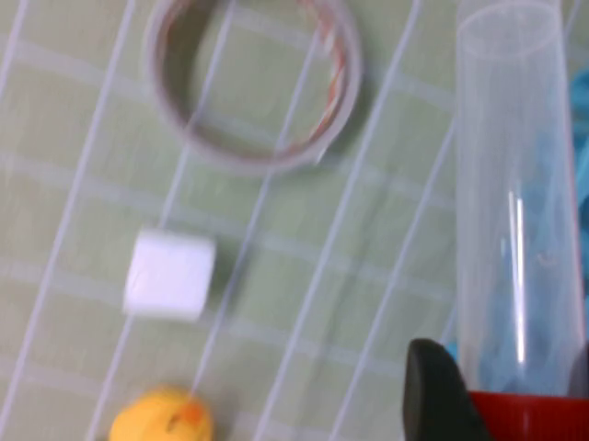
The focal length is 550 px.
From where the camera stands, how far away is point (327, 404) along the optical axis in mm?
312

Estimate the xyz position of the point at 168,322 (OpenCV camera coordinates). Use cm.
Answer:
(-6.0, 4.9, 28.3)

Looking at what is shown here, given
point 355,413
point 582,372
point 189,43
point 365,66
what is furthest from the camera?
point 355,413

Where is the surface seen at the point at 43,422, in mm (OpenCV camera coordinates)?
(-119, 96, 275)

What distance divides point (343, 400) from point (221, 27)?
8.23 inches

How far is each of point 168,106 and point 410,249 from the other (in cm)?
15.1

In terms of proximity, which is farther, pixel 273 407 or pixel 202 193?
pixel 273 407

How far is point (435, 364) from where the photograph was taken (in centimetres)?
10.0

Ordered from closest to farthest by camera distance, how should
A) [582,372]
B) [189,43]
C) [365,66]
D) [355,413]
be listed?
[582,372] → [189,43] → [365,66] → [355,413]

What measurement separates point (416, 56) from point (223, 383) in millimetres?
201

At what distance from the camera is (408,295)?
1.035 ft

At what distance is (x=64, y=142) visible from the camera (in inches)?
10.15

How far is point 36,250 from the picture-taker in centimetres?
26.2

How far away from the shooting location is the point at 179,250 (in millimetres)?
260

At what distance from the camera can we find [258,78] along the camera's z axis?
275mm

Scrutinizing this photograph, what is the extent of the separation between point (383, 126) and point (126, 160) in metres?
0.133

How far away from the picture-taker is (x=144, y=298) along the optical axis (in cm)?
25.4

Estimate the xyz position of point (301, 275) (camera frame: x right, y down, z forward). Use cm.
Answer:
(0.7, 2.6, 29.8)

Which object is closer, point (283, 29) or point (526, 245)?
point (526, 245)

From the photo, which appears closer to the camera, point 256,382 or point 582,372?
point 582,372

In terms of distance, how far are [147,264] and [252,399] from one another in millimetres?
100

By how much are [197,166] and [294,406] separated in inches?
5.59

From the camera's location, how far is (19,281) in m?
0.263
